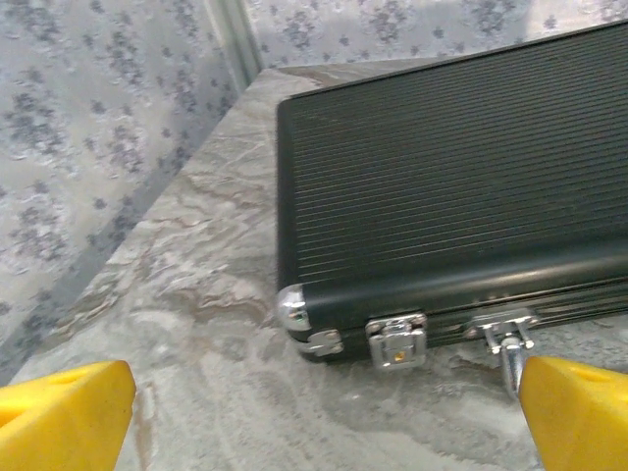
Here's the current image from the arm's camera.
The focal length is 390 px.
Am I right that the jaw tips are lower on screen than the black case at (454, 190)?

Yes.

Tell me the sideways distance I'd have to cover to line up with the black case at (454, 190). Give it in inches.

I'd say 2.6 inches right.

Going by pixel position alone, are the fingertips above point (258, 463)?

Yes.

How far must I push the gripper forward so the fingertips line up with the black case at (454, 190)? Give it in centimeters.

11.9 centimeters more.

